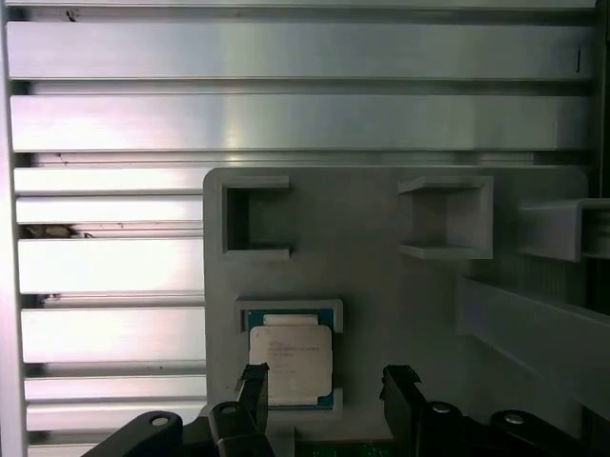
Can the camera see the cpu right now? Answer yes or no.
Yes.
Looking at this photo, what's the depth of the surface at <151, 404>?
Around 21.7 centimeters.
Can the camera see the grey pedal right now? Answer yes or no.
No.
